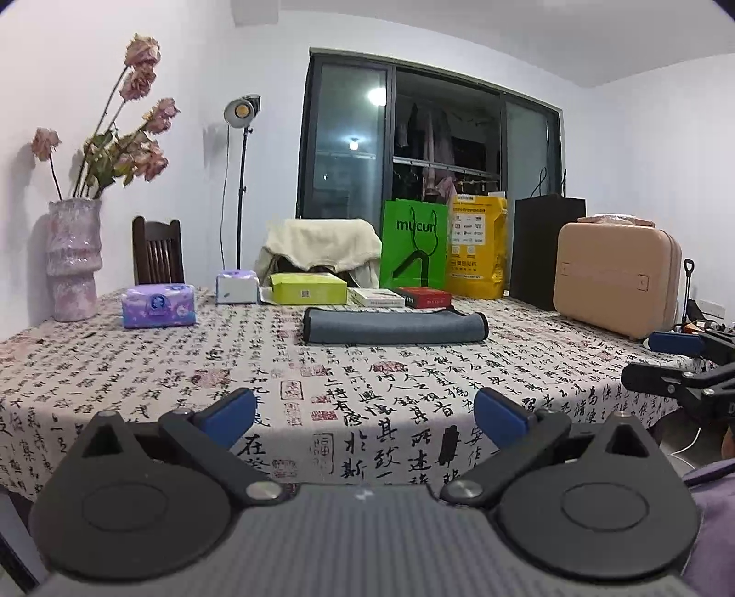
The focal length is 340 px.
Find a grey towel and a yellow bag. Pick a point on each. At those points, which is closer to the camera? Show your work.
Grey towel: at (448, 326), depth ~ 53.0 cm
Yellow bag: at (478, 247), depth ~ 97.4 cm
Compare the depths: 53.0 < 97.4
Closer: grey towel
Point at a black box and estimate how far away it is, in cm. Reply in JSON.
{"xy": [539, 218], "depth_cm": 89.8}
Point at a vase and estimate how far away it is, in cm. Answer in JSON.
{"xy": [75, 245], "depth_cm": 47.1}
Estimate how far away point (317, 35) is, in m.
1.98
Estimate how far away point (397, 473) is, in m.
0.30
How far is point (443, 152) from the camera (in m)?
3.48
